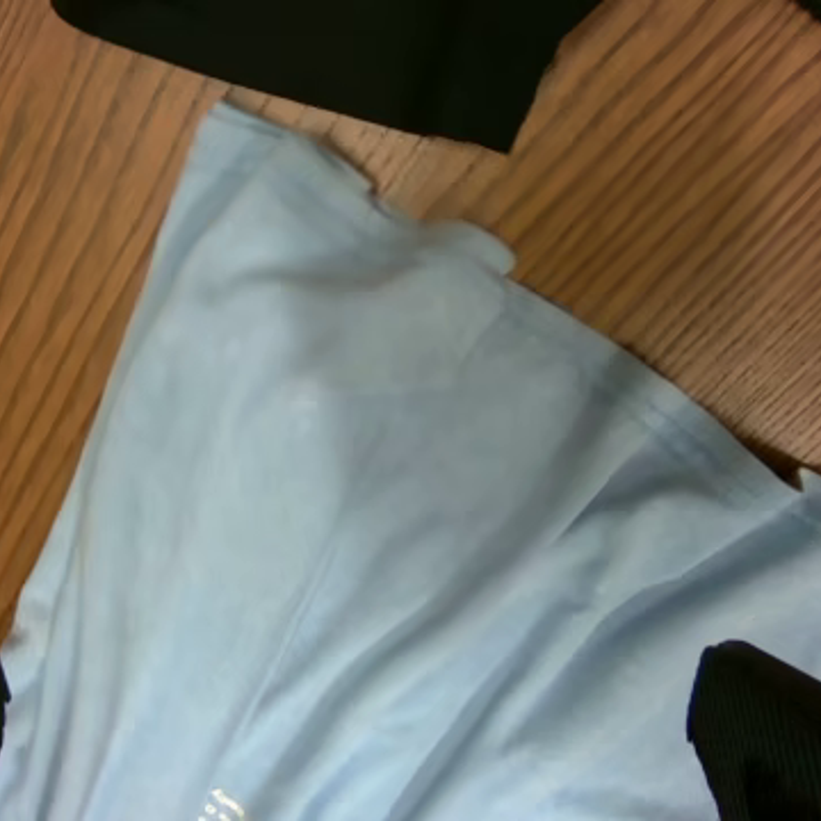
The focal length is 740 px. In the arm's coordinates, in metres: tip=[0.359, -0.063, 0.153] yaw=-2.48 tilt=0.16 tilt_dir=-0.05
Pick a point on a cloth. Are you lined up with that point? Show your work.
Cloth: at (416, 539)
Going straight down, the gripper lands at: (408, 362)
Gap right in the picture: about 0.005 m
Gap up in the picture: about -0.065 m
Picture right, in the arm's axes = (cos(yaw), sin(yaw)) = (cos(-2.48), sin(-2.48)) = (-0.789, -0.614)
Picture up, in the arm's axes = (-sin(yaw), cos(yaw)) = (0.614, -0.789)
Move = gap right * picture right + gap up * picture up = 0.005 * (-0.789, -0.614) + (-0.065) * (0.614, -0.789) = (-0.044, 0.048) m
New position = tip + move = (0.359, -0.063) + (-0.044, 0.048) = (0.315, -0.015) m
Length of the move = sqrt((-0.044)^2 + 0.048^2) = 0.065 m
Lined up (within 0.02 m)? 0.065 >= 0.02, so no
